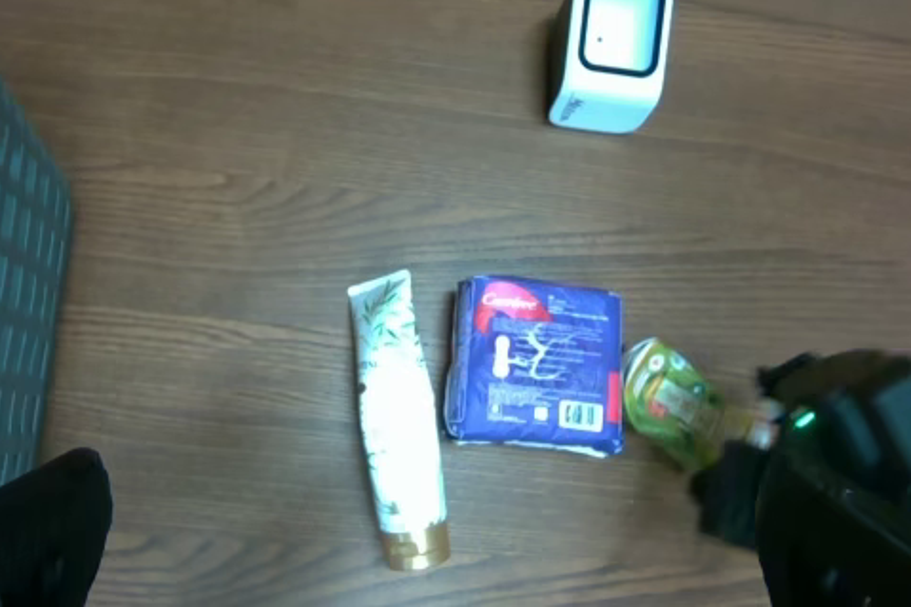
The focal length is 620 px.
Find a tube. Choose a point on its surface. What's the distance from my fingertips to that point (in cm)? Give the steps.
Where the fingertips would meet: pixel (418, 484), depth: about 9.5 cm
Tube: pixel (396, 406), depth: about 44.5 cm
Ahead = object depth - fingertip depth = 44.5 - 9.5 = 35.0 cm
Right of the fingertips: about -1.9 cm
Down from the fingertips: about 6.7 cm
Total distance = sqrt(ahead^2 + right^2 + down^2) = sqrt(35.0^2 + (-1.9)^2 + 6.7^2) = 35.7 cm
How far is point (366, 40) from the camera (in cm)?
57.0
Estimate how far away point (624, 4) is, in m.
0.523
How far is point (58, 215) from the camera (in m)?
0.441
